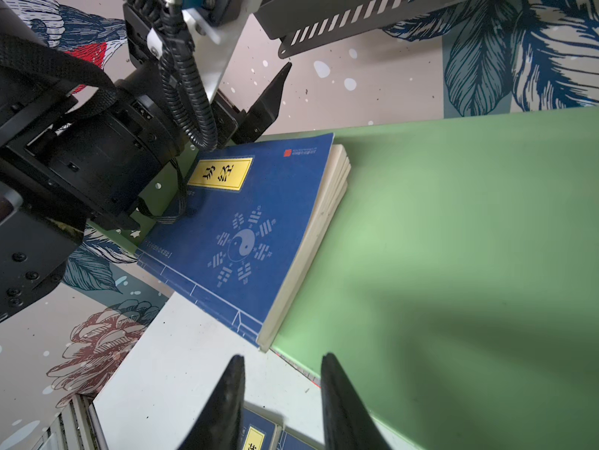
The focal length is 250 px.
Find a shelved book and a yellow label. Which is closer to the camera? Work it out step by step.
Shelved book: pixel (235, 254), depth ≈ 18.0 cm
Yellow label: pixel (220, 174), depth ≈ 23.8 cm
Depths: 18.0 < 23.8
Closer: shelved book
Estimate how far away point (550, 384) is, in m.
0.091
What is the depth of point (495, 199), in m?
0.141
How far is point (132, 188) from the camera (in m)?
0.183
